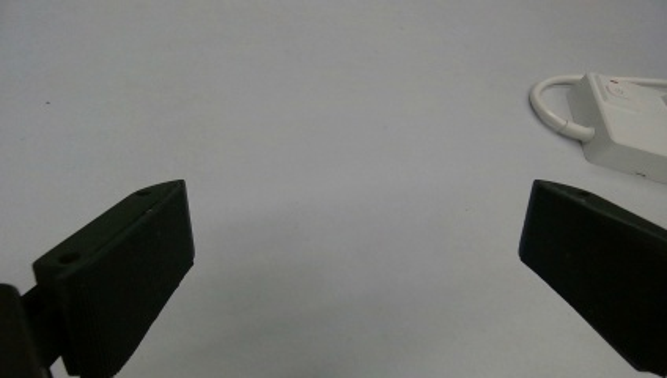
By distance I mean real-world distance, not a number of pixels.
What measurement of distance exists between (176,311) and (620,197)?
29.4 centimetres

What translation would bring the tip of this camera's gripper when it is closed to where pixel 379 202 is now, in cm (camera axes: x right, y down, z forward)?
(1.8, 0.2, 9.0)

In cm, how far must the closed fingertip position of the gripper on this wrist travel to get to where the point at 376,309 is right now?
7.6

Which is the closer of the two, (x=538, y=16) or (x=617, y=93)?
(x=617, y=93)

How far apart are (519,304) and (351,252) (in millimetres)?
94

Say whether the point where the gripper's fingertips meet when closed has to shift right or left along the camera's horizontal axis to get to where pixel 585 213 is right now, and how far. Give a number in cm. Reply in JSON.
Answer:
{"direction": "right", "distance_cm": 4.7}

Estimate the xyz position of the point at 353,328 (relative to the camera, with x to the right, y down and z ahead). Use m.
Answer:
(0.010, 0.065, 0.159)

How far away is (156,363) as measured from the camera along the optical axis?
13.8 cm

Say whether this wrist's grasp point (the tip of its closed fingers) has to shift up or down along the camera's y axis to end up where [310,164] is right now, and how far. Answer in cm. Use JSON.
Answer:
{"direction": "up", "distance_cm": 2.1}

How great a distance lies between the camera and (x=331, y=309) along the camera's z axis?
0.532 ft

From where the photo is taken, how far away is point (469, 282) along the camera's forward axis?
18.3 centimetres

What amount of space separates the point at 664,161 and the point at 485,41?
0.178m

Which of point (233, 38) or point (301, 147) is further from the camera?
point (233, 38)

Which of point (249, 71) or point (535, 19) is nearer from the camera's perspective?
point (249, 71)

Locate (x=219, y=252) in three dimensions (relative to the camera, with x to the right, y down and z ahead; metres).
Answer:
(-0.056, 0.032, 0.168)

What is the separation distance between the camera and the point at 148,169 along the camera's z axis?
18.8 centimetres

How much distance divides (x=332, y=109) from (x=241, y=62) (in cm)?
7.9

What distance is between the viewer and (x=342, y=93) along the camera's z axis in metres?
0.251

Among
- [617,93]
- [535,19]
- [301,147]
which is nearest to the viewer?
[301,147]

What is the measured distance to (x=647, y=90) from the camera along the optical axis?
0.929ft

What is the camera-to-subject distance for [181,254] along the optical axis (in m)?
0.082

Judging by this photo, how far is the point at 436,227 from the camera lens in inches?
7.84

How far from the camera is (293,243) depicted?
17.8 cm

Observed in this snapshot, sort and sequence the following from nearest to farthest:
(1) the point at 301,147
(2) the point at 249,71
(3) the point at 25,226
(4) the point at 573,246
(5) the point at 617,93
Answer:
(4) the point at 573,246 → (3) the point at 25,226 → (1) the point at 301,147 → (2) the point at 249,71 → (5) the point at 617,93

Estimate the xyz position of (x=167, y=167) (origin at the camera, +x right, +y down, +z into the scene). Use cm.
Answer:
(-9.3, -1.2, 19.1)

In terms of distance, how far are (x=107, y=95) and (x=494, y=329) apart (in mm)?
263

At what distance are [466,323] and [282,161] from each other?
134mm
